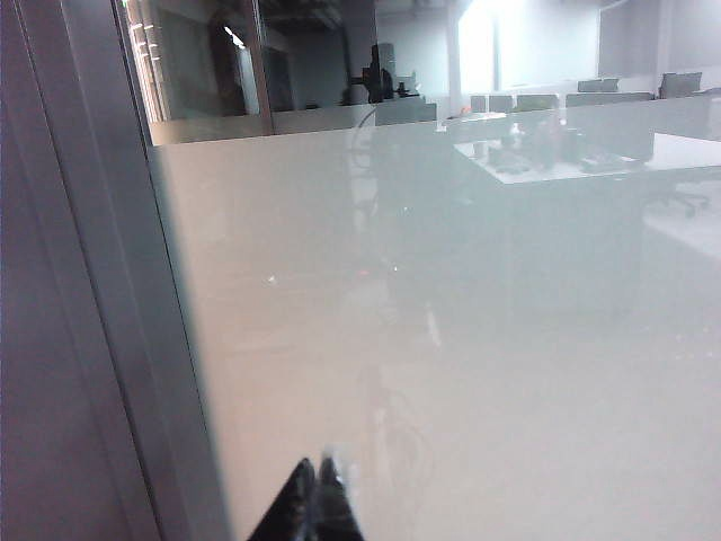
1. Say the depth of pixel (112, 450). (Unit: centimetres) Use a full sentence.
The camera sees pixel (112, 450) at a depth of 45 cm.
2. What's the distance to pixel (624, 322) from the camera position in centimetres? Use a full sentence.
The camera sees pixel (624, 322) at a depth of 42 cm.
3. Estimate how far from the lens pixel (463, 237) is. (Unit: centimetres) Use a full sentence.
The distance from the camera to pixel (463, 237) is 41 cm.
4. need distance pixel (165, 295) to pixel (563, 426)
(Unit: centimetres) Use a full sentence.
The real-world distance between pixel (165, 295) and pixel (563, 426) is approximately 37 cm.
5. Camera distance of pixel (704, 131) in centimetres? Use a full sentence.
Seen from the camera, pixel (704, 131) lies at a depth of 37 cm.
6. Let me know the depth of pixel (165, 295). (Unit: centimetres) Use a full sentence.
In camera coordinates, pixel (165, 295) has a depth of 44 cm.
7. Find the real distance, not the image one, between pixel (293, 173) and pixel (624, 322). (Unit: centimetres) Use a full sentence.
Pixel (293, 173) and pixel (624, 322) sit about 30 cm from each other.
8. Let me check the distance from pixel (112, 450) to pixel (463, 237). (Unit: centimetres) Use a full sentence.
distance from pixel (112, 450) to pixel (463, 237) is roughly 35 cm
